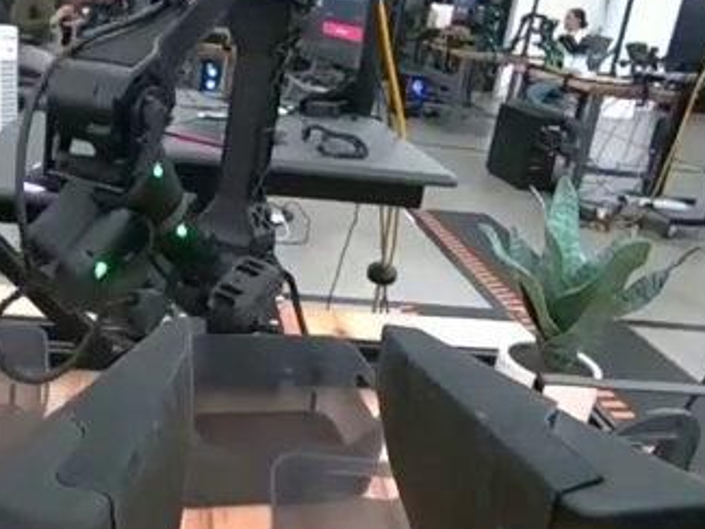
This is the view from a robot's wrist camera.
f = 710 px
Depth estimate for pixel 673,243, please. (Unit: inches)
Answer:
roughly 183.5 inches
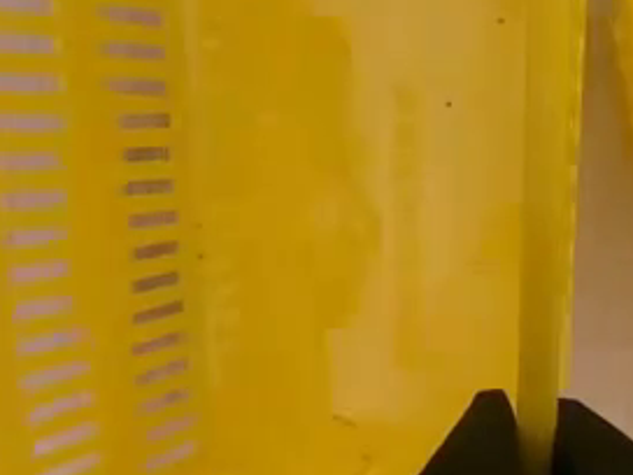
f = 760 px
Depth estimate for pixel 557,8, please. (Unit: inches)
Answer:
roughly 3.2 inches
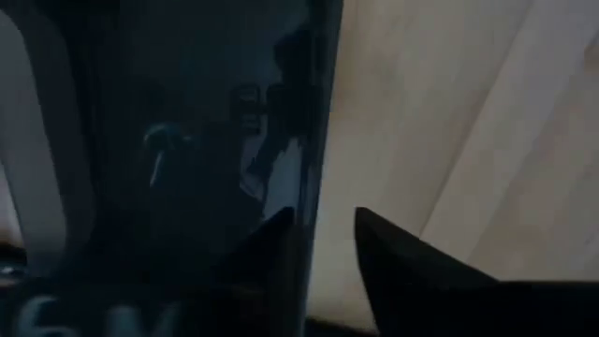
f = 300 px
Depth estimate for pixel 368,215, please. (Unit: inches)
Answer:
roughly 3.9 inches
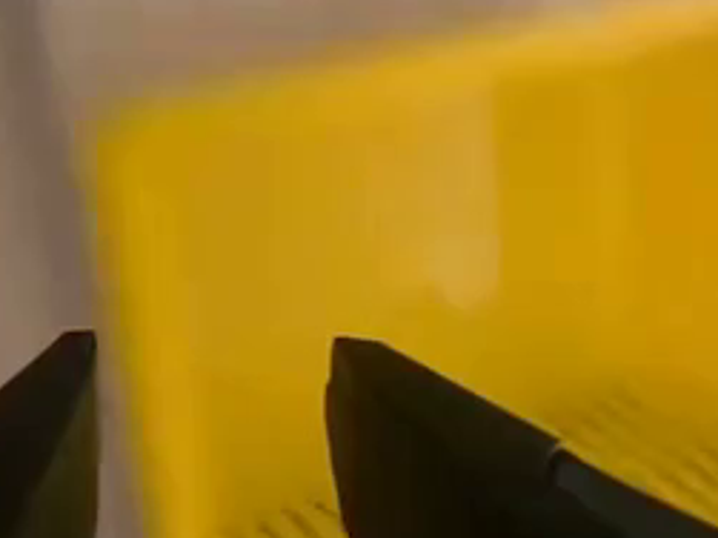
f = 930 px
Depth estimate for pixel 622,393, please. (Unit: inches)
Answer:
roughly 11.1 inches
